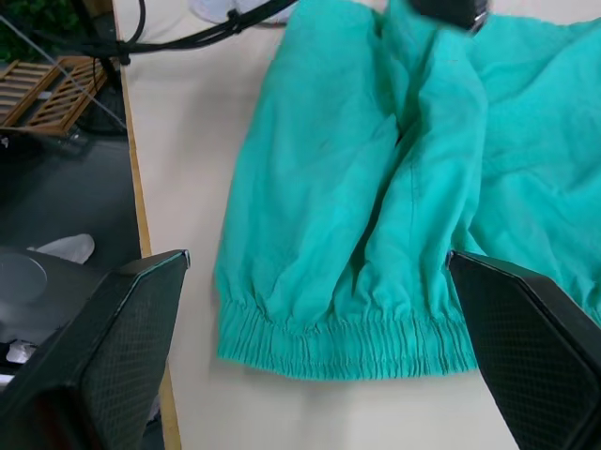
How much more distant from the viewpoint is the point at (586, 93) than the point at (410, 224)?
[a] 0.152m
[b] 0.084m
b
What is the distance between the camera and the point at (63, 117)?
[a] 0.539m
[b] 1.121m
b
Looking at this photo, would you say the point at (365, 60) is nearer to the camera than the point at (116, 281)?
[a] Yes
[b] No
b
If I'm looking through this camera, how far away is the point at (581, 326)?
[a] 0.009m
[b] 0.033m
[c] 0.061m
[d] 0.017m
c
How far off is the point at (329, 236) from whoever took this picture?
[a] 0.098m
[b] 0.184m
b
